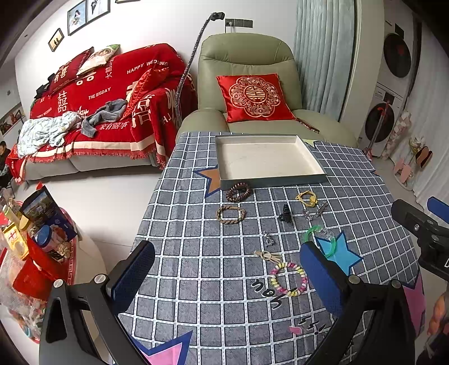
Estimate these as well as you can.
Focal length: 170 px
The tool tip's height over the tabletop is 18.9 cm.
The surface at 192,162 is 0.0 cm above the tabletop.
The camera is 30.9 cm above the tabletop.
